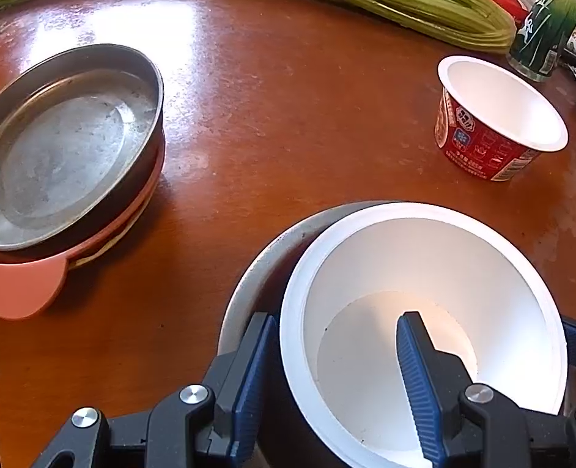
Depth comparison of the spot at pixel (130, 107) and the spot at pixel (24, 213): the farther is the spot at pixel (130, 107).
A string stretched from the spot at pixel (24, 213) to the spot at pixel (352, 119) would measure 22.3cm.
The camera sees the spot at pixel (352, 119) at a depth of 26.2cm.
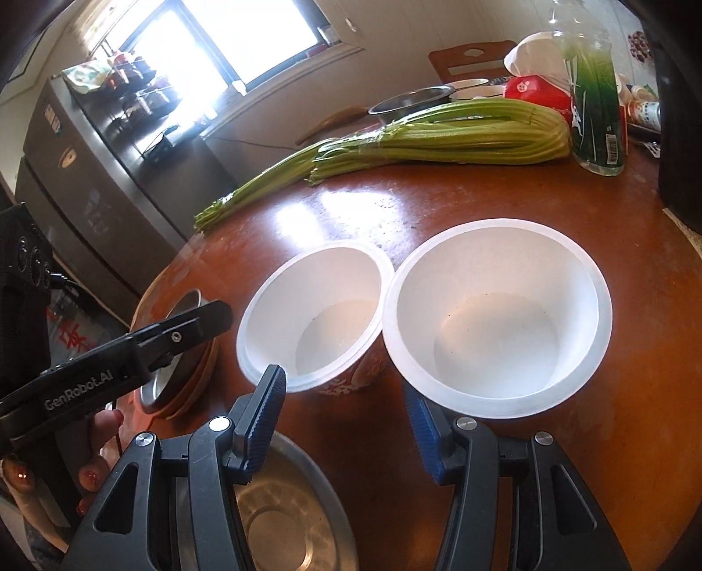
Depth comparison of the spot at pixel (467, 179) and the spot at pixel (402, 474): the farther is the spot at pixel (467, 179).
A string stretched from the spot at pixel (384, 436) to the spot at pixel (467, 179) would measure 26.5cm.
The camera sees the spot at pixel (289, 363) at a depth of 18.6cm.
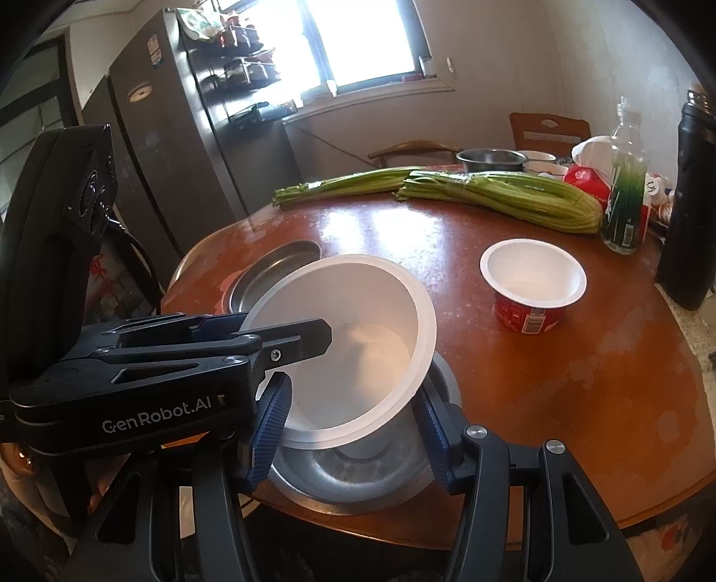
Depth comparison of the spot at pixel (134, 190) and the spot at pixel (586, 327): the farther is the spot at pixel (134, 190).
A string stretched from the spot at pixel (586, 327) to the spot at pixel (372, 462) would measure 24.2cm.
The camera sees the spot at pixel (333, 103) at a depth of 115.7cm.
